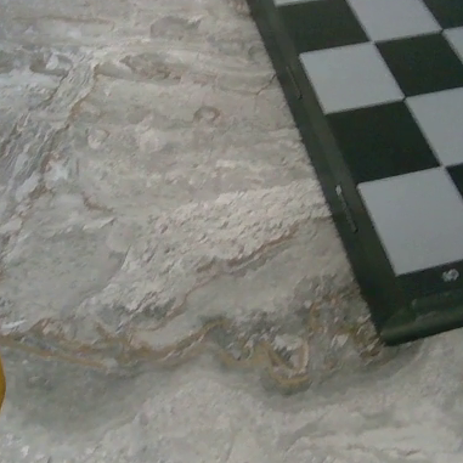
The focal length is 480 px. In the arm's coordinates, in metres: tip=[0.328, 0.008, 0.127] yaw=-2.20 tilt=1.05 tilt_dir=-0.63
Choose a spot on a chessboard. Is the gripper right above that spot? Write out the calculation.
Chessboard: pixel (449, 72)
Spot straight below the gripper: (238, 435)
Offset right in the picture ≈ 0.108 m
Offset up in the picture ≈ 0.153 m
Picture right, in the arm's axes = (cos(yaw), sin(yaw)) = (cos(-2.20), sin(-2.20)) = (-0.589, -0.808)
Picture up, in the arm's axes = (-sin(yaw), cos(yaw)) = (0.808, -0.589)
Move = offset right · picture right + offset up · picture up = 0.108 · (-0.589, -0.808) + 0.153 · (0.808, -0.589) = (0.060, -0.177) m
Goal = tip + move = (0.328, 0.008) + (0.060, -0.177) = (0.388, -0.169) m
Length of the move = √(0.060² + (-0.177)²) = 0.187 m
Lined up (within 0.02 m)? 0.187 ≥ 0.02, so no
